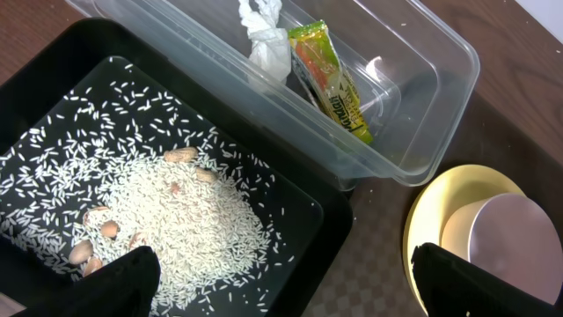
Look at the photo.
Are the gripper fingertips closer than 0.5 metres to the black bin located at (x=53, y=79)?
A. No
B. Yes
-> B. Yes
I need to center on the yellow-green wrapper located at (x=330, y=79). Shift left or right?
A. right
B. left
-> A. right
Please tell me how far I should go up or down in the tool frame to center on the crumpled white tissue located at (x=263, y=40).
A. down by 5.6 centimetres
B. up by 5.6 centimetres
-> B. up by 5.6 centimetres
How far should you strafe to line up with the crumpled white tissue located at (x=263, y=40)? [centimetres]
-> left by 1.7 centimetres
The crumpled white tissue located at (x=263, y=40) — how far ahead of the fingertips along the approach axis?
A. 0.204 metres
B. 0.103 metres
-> A. 0.204 metres
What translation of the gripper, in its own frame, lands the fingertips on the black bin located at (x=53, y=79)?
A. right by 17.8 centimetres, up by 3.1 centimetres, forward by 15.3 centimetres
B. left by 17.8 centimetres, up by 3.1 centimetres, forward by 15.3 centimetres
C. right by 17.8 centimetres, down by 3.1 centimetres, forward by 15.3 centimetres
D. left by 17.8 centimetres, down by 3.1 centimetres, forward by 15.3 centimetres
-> B. left by 17.8 centimetres, up by 3.1 centimetres, forward by 15.3 centimetres
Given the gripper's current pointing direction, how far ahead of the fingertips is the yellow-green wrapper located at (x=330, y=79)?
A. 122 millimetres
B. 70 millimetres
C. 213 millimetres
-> C. 213 millimetres
